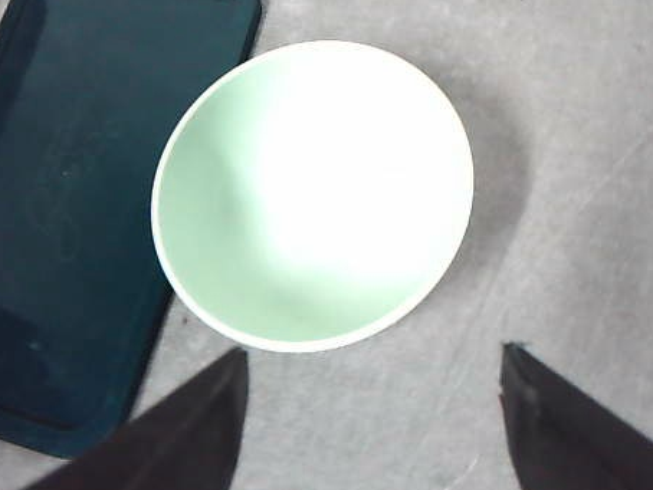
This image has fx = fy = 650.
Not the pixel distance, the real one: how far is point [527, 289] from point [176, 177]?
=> They're about 0.165 m apart.
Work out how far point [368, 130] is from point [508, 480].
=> About 0.175 m.
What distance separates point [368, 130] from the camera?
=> I'd estimate 0.328 m.
